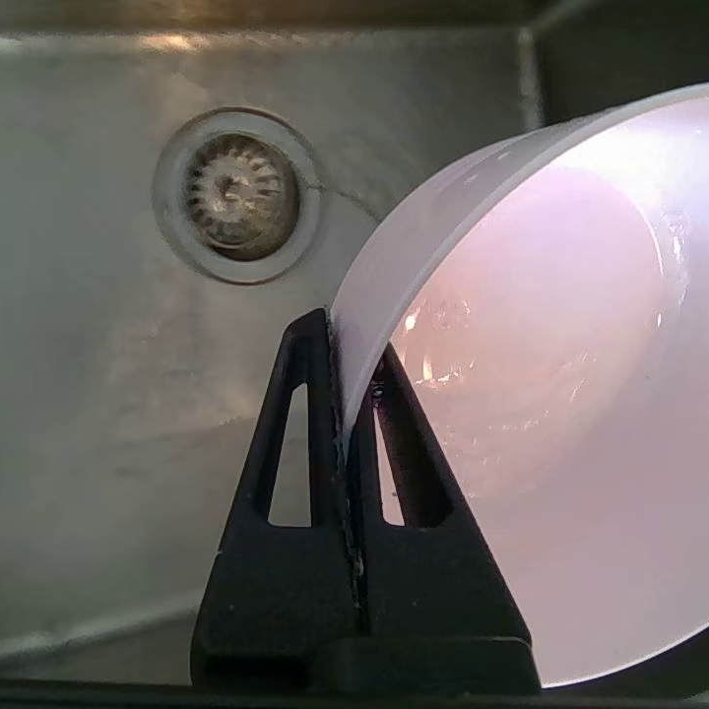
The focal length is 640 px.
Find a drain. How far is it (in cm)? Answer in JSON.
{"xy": [237, 178], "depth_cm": 43.5}
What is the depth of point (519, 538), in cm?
17.2
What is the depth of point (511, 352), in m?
0.168
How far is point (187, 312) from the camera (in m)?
0.425
